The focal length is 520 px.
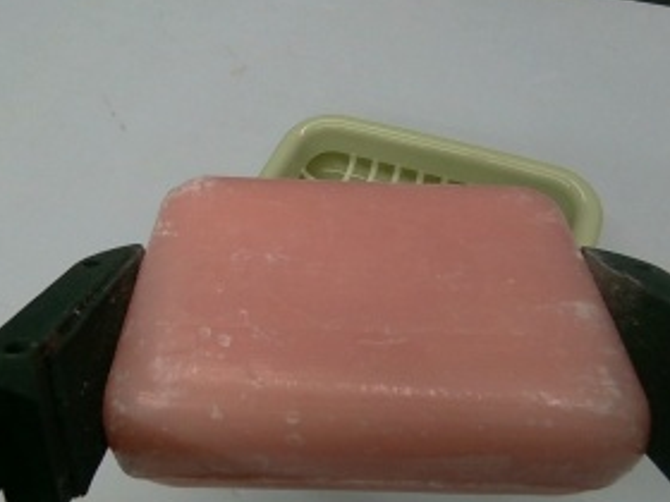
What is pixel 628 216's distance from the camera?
21.5cm

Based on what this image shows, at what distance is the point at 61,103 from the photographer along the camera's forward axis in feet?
0.957

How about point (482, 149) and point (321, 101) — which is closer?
point (482, 149)

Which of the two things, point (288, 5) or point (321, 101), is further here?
point (288, 5)

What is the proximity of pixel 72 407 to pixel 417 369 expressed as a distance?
0.046 meters

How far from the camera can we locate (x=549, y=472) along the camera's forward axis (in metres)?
0.070

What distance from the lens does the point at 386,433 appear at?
6.7 cm

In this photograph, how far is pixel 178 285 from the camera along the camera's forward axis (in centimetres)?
7.8

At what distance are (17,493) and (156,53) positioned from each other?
29.3cm

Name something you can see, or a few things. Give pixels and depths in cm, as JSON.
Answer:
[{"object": "pink soap bar", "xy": [379, 340], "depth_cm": 7.3}]

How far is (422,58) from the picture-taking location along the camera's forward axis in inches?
10.99

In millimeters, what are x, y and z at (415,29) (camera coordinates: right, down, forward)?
(44, -124, 293)

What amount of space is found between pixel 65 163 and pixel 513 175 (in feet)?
0.716

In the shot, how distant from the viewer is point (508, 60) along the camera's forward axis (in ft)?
0.890

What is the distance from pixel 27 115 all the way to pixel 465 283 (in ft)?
0.976

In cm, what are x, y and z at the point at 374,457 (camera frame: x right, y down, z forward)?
(0.5, 2.7, 6.8)

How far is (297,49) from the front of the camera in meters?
0.295

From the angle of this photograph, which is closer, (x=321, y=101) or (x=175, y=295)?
(x=175, y=295)
